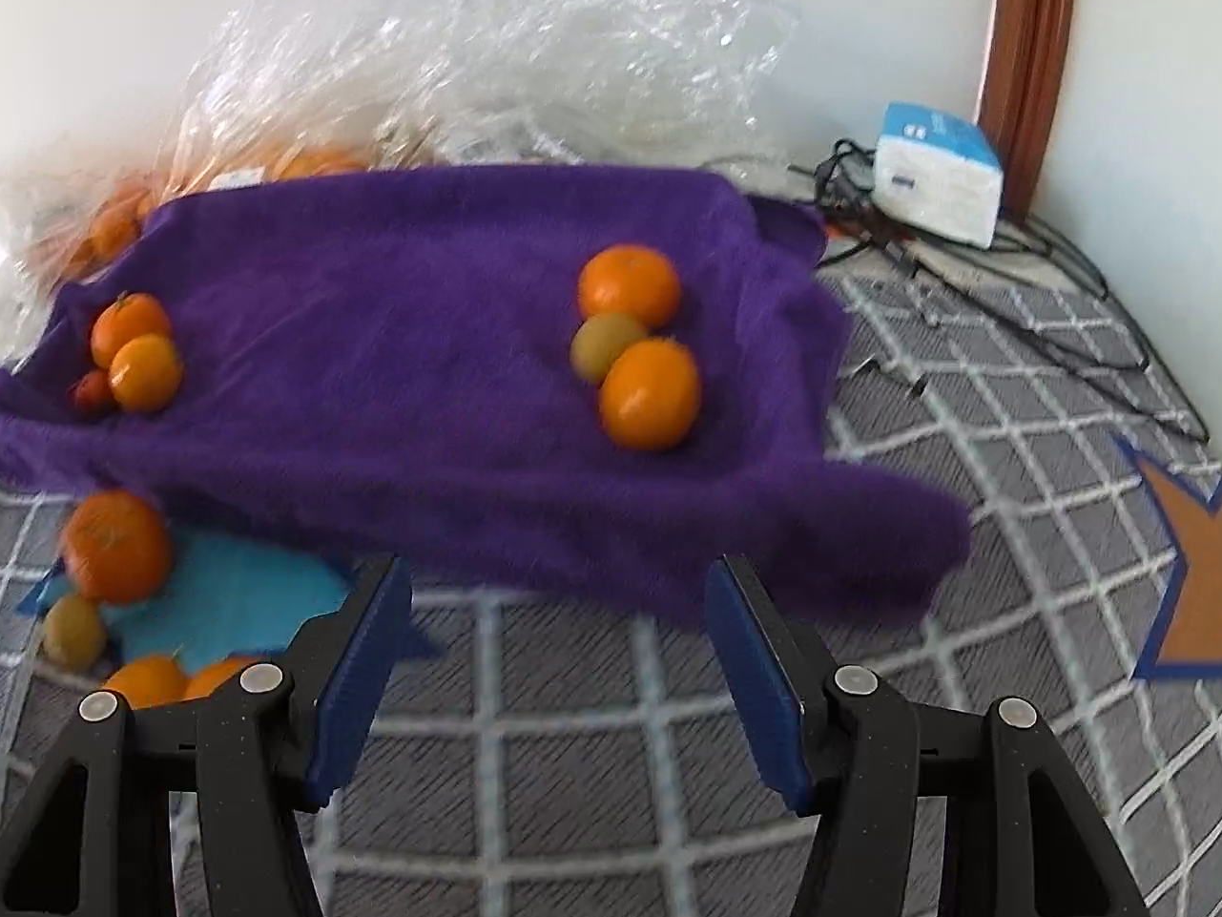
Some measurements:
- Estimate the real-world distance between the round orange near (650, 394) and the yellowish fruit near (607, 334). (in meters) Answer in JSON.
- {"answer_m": 0.035}
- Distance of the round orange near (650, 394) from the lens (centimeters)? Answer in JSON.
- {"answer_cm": 17.9}
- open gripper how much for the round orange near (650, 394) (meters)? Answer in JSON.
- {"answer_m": 0.032}
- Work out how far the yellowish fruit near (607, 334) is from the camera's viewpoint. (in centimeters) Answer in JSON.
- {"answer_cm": 20.4}
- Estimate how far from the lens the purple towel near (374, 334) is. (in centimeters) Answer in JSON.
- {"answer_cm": 24.1}
